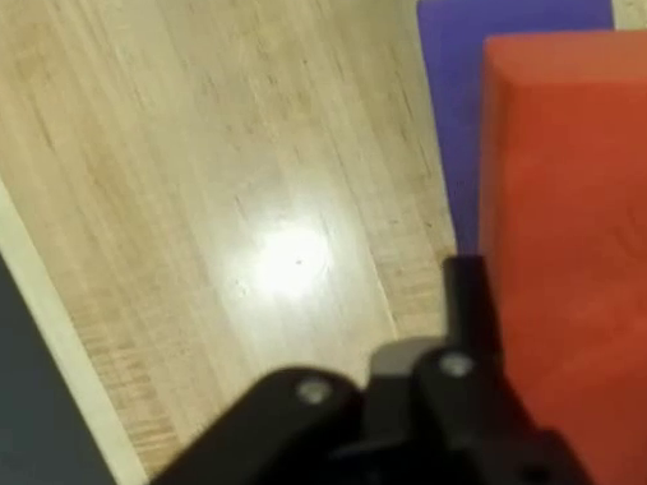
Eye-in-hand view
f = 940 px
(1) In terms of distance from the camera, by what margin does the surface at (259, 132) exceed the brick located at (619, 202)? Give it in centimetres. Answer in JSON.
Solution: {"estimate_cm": 30.7}
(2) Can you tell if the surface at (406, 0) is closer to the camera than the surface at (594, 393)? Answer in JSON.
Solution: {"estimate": false}
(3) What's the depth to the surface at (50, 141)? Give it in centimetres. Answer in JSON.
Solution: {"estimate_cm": 45.6}
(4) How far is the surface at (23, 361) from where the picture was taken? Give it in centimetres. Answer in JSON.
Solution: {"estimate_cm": 176.0}
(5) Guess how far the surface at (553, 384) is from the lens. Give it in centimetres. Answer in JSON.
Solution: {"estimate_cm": 14.2}
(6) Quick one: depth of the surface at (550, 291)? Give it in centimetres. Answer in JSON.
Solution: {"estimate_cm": 13.5}
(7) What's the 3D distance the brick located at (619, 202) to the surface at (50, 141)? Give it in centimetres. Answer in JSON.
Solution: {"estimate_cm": 37.1}
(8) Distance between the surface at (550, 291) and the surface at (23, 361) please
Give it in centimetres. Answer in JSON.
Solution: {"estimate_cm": 173.3}
